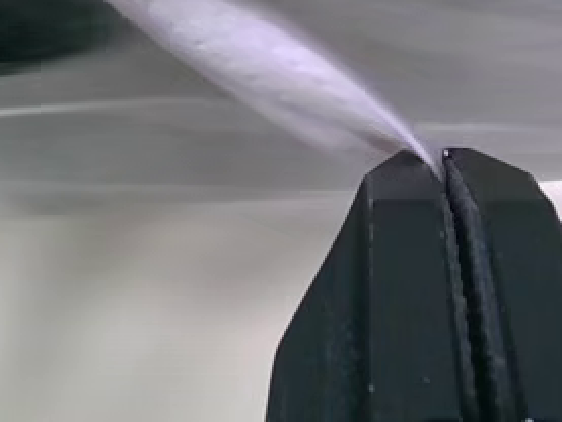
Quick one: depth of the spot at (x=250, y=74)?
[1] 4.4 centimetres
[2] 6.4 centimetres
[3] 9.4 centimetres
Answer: [3] 9.4 centimetres
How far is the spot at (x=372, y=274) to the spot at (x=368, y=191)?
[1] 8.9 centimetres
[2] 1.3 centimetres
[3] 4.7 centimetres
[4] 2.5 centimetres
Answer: [2] 1.3 centimetres
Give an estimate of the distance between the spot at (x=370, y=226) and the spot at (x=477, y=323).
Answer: 1.4 centimetres
